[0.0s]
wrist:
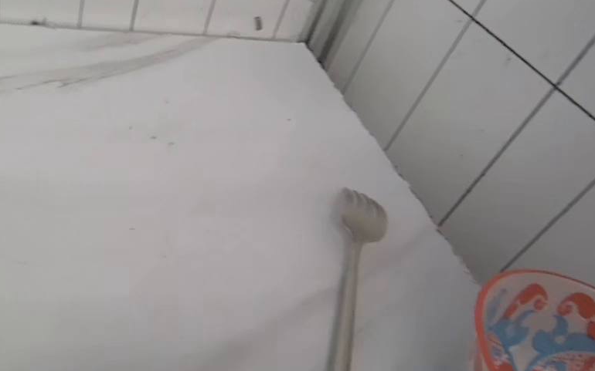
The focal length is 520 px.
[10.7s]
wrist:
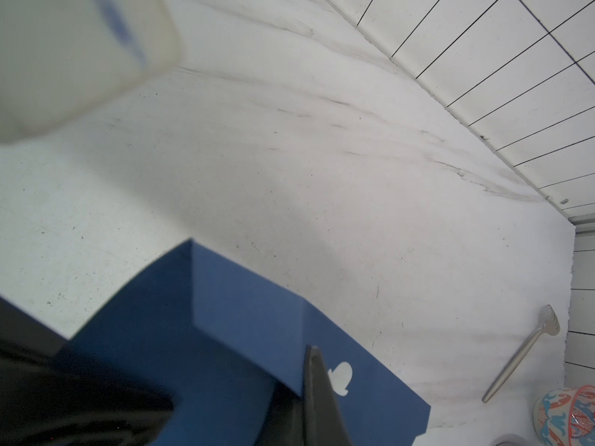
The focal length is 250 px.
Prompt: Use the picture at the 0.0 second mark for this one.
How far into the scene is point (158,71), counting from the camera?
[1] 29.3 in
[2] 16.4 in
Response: 2

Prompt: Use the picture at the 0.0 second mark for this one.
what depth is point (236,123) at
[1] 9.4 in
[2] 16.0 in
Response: 2

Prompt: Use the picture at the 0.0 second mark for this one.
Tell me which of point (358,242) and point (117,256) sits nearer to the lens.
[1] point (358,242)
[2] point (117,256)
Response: 2

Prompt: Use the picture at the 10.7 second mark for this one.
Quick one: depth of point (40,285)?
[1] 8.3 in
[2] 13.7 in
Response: 1

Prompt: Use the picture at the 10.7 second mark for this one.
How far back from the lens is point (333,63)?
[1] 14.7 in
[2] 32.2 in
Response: 1

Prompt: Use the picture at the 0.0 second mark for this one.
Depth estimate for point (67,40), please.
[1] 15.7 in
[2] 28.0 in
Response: 1

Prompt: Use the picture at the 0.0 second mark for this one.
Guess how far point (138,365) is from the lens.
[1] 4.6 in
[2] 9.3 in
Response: 2

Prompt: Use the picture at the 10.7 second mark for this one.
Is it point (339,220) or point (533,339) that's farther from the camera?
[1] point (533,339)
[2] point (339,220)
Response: 1

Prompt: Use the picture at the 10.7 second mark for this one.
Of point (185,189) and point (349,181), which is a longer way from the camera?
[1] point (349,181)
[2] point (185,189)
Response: 1

